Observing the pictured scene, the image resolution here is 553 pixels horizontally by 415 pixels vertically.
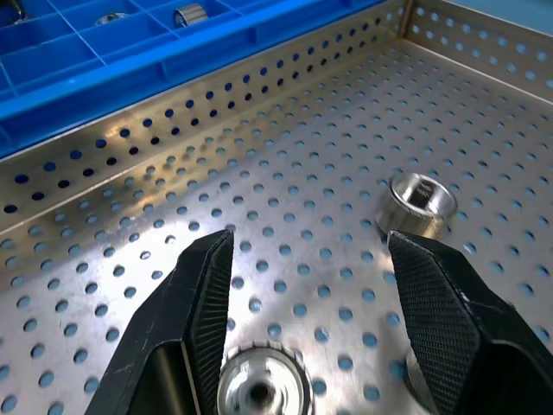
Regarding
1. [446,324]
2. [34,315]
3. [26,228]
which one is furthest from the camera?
[26,228]

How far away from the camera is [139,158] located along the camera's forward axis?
22.5cm

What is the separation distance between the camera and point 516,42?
25.7 cm

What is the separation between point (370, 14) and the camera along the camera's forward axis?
0.280 metres

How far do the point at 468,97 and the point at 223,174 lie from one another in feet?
0.664

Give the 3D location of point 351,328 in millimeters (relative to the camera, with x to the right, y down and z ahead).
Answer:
(36, 54, 154)

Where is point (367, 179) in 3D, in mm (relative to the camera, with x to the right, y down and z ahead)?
(60, -18, 213)

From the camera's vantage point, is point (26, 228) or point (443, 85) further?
point (443, 85)

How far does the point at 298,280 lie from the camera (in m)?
0.170

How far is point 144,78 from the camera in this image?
0.203 m

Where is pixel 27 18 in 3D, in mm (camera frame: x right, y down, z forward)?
(-214, -166, 293)

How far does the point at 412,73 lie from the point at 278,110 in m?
0.124

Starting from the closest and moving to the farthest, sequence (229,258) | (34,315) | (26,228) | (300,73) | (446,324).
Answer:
(446,324) < (229,258) < (34,315) < (26,228) < (300,73)

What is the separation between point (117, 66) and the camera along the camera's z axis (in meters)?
0.192

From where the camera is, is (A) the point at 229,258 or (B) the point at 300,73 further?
(B) the point at 300,73

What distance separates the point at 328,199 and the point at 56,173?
0.159m

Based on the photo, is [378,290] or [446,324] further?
[378,290]

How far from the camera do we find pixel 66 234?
7.61 inches

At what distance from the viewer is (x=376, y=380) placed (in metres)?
0.140

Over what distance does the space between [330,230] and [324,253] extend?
0.016 meters

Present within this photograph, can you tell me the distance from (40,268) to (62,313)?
0.109 feet

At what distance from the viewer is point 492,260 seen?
6.90 inches

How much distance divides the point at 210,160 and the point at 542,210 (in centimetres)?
20.2
